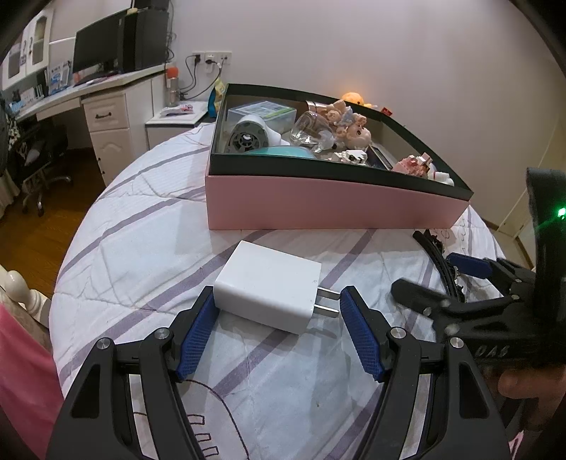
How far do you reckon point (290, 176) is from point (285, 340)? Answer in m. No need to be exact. 0.09
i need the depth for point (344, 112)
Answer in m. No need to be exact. 0.25
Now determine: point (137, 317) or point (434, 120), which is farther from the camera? point (434, 120)
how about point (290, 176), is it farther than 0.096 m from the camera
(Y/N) Y
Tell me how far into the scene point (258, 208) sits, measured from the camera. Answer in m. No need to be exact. 0.14
